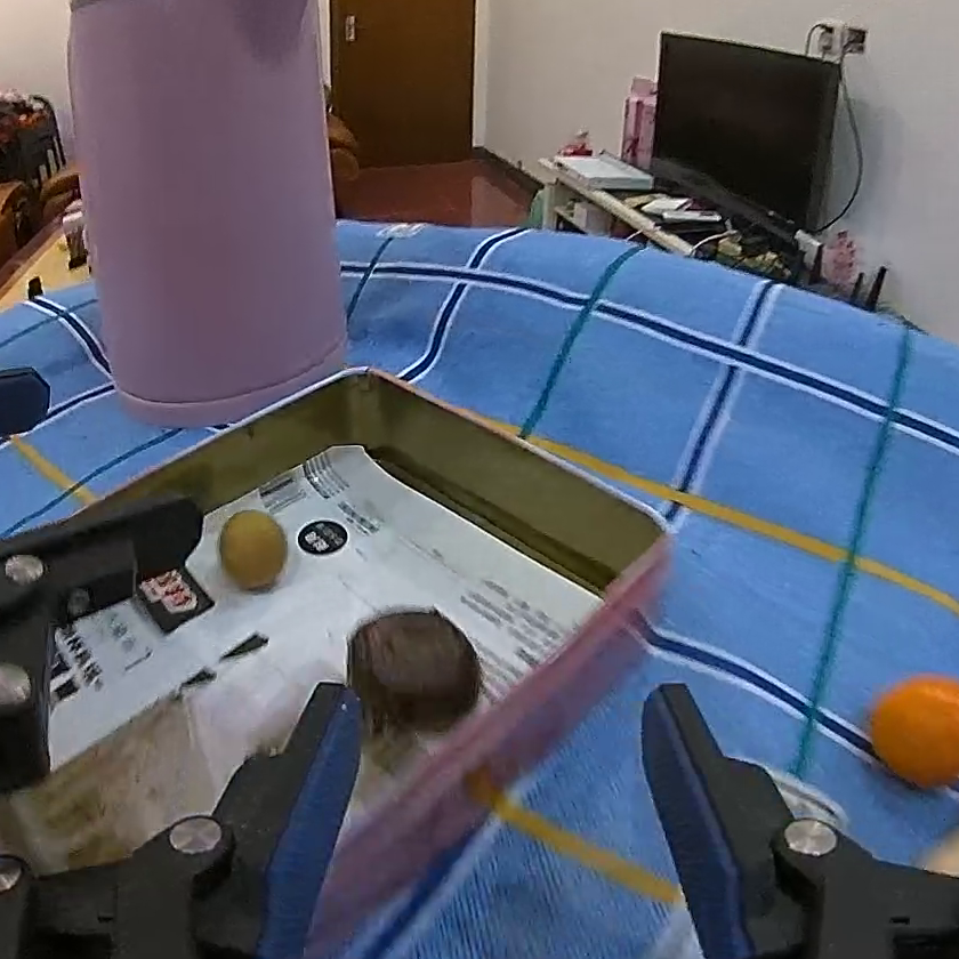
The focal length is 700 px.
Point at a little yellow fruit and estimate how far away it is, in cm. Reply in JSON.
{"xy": [250, 549], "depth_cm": 22.9}
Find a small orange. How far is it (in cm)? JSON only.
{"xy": [929, 724], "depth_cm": 17.7}
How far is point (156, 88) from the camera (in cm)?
22.6
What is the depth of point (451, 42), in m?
3.49
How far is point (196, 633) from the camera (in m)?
0.23
